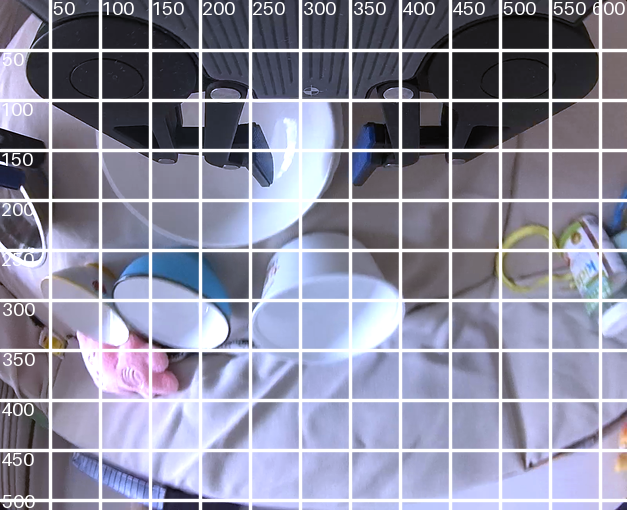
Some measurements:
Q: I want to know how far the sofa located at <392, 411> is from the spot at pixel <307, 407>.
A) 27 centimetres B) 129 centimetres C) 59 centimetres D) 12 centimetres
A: D)
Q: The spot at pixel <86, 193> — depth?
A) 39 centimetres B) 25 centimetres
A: B)
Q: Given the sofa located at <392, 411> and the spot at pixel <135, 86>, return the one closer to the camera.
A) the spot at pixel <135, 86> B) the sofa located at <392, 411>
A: A)
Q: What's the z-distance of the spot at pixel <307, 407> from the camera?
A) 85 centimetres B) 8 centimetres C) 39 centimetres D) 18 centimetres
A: C)
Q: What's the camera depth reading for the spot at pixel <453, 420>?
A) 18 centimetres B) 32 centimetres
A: B)
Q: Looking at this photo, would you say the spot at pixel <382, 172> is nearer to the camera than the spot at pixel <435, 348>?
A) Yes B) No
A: A)
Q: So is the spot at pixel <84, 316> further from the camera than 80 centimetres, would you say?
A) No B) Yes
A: A)
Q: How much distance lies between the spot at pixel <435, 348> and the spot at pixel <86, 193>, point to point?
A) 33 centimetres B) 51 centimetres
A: B)
